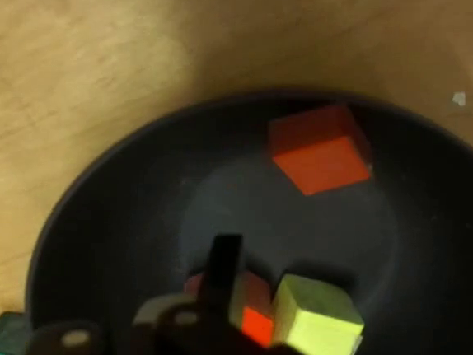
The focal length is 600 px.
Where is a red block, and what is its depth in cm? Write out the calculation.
Position in the image: (320, 151)
Endpoints: (273, 163), (364, 138)
Apparent span = sqrt((364 - 273)**2 + (163 - 138)**2) = 94 px
True span ~ 3.2 cm
Distance = focal length * true span / apparent span = 600 * 3.2 / 94 = 20.4 cm
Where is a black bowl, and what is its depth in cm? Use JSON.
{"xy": [285, 223], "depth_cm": 25.2}
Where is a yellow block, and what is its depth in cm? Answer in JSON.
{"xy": [318, 323], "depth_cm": 23.2}
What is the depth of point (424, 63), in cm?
22.9
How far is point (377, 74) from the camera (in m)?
0.230
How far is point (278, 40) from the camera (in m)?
0.223
